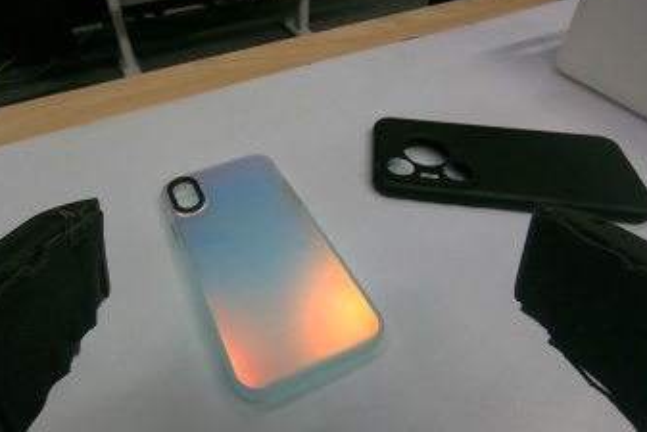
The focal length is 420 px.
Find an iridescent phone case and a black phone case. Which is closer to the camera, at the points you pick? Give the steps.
Iridescent phone case: pixel (273, 267), depth ≈ 21.9 cm
Black phone case: pixel (507, 168), depth ≈ 26.4 cm
Depths: 21.9 < 26.4
Closer: iridescent phone case
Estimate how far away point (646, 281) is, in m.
0.063
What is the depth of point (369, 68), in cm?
37.5
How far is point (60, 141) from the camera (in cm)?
30.7
